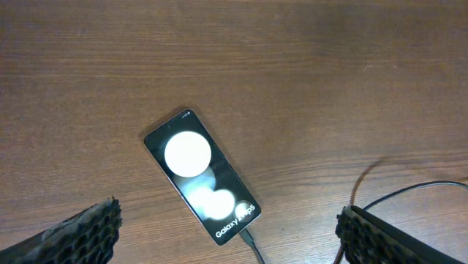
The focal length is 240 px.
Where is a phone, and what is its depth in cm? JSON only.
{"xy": [180, 145], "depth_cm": 29.1}
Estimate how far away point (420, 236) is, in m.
0.360
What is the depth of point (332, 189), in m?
0.336
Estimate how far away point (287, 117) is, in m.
0.331
